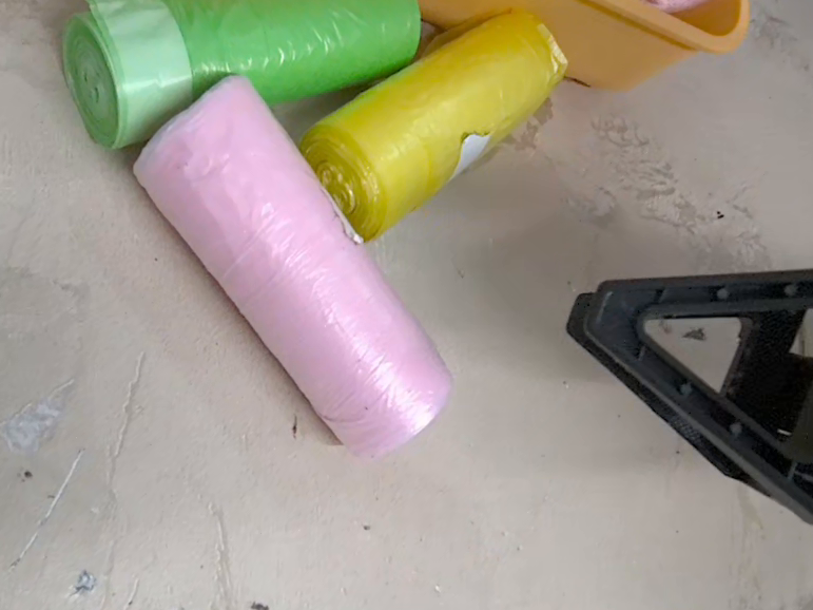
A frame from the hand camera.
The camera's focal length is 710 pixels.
Prompt: What's your best estimate of how long the pink roll @ <232, 185> is? Round it.
Response: Looks like 13 centimetres.

Prompt: Confirm or deny: the pink roll @ <232, 185> is wider than 8.9 centimetres.
Response: No

Prompt: How far is the pink roll @ <232, 185> from me, looking through this camera? Round it.
Response: I'd estimate 24 centimetres.

